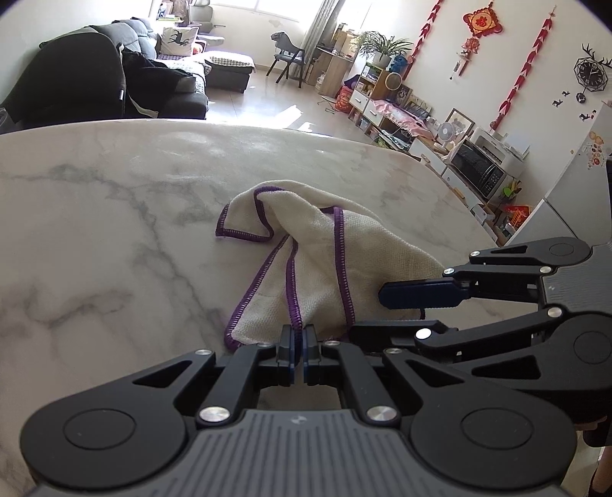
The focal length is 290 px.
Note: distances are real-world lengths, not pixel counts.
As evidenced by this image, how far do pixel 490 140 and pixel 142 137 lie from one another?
2.198 metres

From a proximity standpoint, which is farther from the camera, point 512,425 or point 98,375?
point 98,375

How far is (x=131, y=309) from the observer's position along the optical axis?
155mm

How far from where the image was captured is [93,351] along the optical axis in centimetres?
12.8

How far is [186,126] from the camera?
329 millimetres

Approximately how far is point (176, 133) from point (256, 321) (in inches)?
10.99

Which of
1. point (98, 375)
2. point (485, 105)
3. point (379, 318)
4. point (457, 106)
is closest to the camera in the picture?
point (98, 375)

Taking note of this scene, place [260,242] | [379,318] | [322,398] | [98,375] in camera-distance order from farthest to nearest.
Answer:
[260,242] > [379,318] > [322,398] > [98,375]

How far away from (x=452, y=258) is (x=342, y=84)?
4.247 m

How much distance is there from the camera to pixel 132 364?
0.439 ft

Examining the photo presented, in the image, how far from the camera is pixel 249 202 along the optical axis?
0.704 ft

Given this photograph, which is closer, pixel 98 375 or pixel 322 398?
pixel 98 375

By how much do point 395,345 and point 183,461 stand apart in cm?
11.3

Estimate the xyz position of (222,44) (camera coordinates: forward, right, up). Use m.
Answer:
(3.131, -1.100, 3.199)

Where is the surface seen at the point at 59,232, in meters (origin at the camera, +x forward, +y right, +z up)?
(0.166, -0.190, 0.024)

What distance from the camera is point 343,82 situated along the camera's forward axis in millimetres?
3561

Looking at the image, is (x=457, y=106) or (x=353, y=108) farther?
(x=353, y=108)

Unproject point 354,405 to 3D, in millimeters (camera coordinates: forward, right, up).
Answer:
(67, 15, -37)

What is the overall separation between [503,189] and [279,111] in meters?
2.248

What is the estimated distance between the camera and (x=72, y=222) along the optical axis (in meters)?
0.177

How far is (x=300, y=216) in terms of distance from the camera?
0.627 feet

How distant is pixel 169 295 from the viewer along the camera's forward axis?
17.2 cm

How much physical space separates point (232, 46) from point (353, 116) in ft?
7.440
